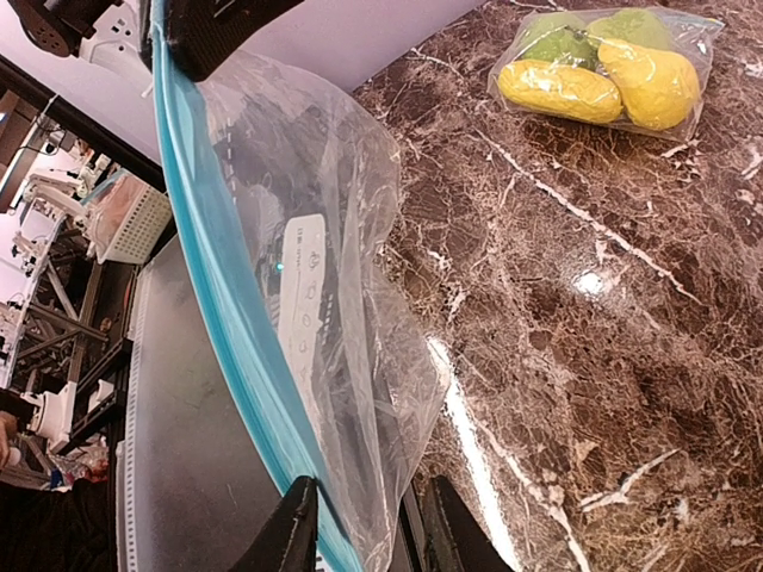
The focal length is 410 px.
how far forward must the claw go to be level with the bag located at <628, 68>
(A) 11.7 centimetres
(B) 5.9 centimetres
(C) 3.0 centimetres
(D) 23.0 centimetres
D
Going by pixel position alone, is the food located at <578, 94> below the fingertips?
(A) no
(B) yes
A
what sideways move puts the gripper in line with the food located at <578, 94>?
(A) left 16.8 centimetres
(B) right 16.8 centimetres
B
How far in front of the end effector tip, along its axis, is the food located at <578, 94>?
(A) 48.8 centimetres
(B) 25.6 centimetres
B
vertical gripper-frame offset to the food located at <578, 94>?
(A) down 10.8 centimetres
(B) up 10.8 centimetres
B
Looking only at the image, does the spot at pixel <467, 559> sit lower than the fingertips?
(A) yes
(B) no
A
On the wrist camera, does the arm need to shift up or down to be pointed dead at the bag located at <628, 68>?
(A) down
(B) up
B
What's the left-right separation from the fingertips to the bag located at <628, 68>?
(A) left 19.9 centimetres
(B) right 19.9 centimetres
B
